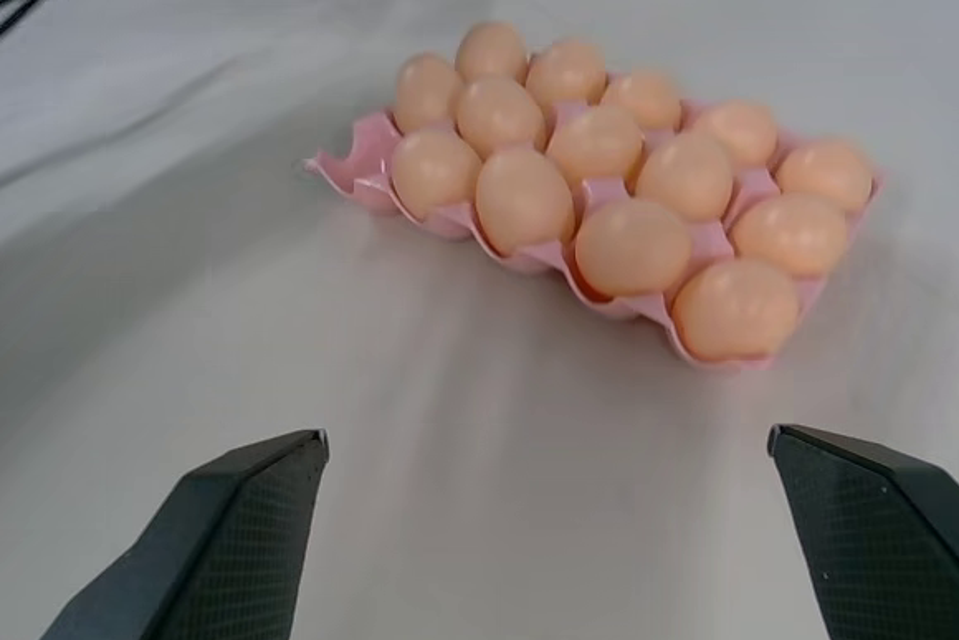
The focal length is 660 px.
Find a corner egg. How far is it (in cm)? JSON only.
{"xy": [435, 166], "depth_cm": 26.7}
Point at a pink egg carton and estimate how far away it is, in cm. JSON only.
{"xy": [357, 174], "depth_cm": 30.4}
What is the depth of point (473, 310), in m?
0.272
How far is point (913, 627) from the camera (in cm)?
6.8
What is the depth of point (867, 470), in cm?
7.7
